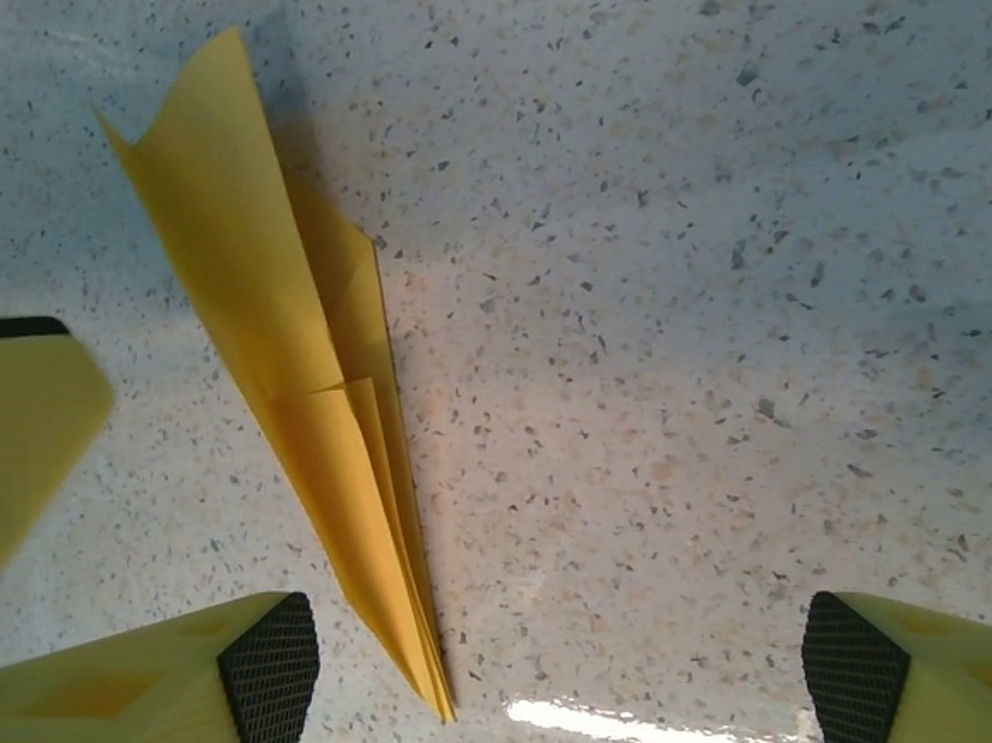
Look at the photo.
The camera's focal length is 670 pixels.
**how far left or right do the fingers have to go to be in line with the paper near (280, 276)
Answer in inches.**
left 3.0 inches

